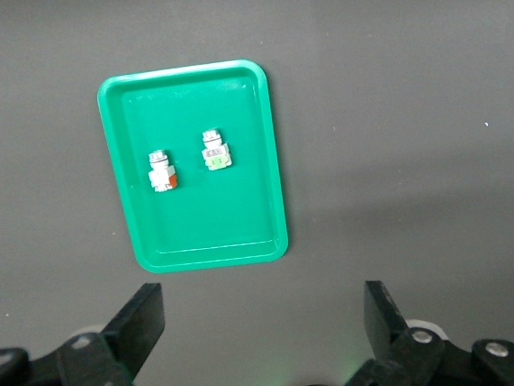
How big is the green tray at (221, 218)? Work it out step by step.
Real span ≈ 33.1 cm
Opposite edges: (179, 67), (205, 267)
Span in the image = √((205 − 179)² + (267 − 67)²) = 202 px
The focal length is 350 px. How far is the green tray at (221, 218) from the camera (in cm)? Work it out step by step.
Depth = focal length × real span / span in the image = 350 × 33.1 / 202 = 57.4 cm
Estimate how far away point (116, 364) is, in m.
0.09
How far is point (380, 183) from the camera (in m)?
0.59
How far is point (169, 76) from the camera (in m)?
0.53
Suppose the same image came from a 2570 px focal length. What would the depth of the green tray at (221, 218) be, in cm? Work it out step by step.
Depth = focal length × real span / span in the image = 2570 × 33.1 / 202 = 421.1 cm
